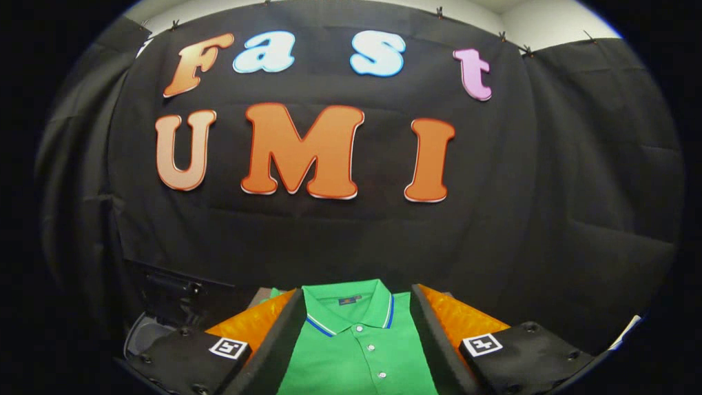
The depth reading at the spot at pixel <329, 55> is 61.2 cm.
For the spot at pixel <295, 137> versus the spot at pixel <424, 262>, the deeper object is the spot at pixel <424, 262>.
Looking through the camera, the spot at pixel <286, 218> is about 70.0 cm away.
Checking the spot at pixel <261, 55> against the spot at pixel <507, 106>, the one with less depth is the spot at pixel <261, 55>.
